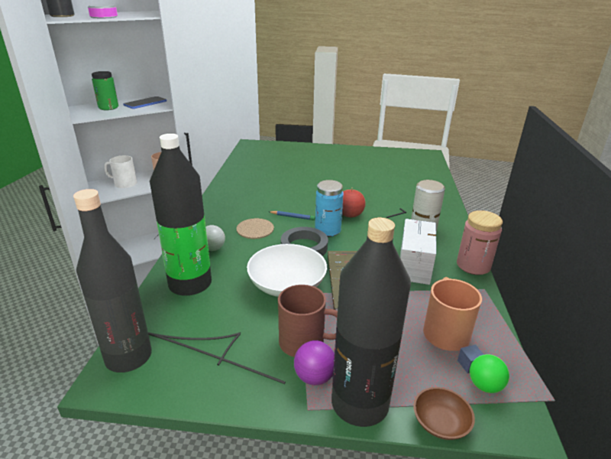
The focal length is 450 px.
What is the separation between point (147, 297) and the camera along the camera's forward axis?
0.879 metres

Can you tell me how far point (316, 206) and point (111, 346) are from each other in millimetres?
544

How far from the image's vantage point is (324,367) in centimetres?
66.9

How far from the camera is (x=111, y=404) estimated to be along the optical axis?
670mm

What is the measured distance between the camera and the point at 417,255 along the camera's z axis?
90.1 cm

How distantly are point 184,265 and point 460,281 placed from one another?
1.661 feet

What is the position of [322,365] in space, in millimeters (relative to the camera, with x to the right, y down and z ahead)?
(26, 202, 668)

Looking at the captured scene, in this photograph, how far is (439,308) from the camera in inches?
29.25

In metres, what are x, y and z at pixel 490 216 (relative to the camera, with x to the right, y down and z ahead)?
(0.385, -0.028, 0.930)

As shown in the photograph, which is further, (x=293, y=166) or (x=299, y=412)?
(x=293, y=166)

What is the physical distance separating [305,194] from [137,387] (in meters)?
0.722

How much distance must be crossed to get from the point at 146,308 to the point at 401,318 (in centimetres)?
51.8

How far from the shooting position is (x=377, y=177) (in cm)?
138.2

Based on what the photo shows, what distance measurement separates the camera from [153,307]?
2.810ft

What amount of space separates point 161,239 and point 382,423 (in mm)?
497

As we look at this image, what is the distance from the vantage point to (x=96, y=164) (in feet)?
5.893

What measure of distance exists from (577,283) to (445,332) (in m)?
0.566

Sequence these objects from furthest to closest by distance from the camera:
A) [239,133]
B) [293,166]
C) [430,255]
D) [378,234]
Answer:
[239,133] → [293,166] → [430,255] → [378,234]

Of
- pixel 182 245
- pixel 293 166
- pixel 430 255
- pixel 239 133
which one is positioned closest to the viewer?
pixel 182 245

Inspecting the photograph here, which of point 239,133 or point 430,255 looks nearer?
point 430,255

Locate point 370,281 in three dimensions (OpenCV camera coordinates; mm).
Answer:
(75, 61, 523)

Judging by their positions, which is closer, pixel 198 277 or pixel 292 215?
pixel 198 277

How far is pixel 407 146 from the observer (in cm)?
266.1
